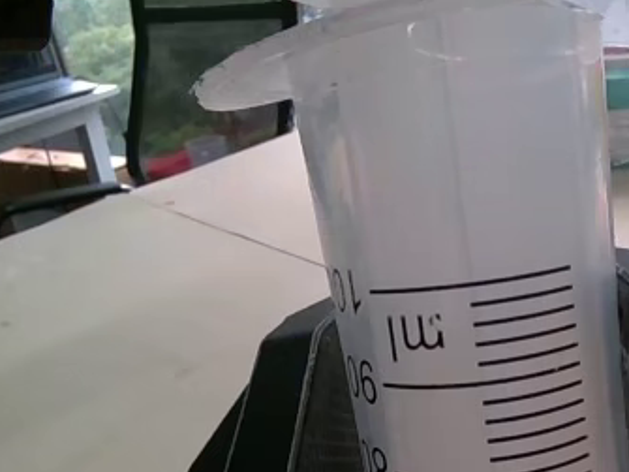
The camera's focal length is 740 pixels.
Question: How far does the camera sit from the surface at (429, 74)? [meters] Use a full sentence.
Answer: The camera sees the surface at (429, 74) at a depth of 0.073 meters.

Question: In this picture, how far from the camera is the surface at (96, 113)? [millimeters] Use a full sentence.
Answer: The camera is separated from the surface at (96, 113) by 1183 millimeters.

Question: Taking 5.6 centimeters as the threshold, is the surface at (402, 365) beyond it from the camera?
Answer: Yes.

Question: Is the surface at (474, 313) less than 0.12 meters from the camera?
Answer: Yes.

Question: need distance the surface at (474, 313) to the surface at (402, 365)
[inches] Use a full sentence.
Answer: Measured point to point, the surface at (474, 313) and the surface at (402, 365) are 0.4 inches apart.

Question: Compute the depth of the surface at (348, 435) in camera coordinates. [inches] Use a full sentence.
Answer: The distance between the lens and the surface at (348, 435) is 3.4 inches.

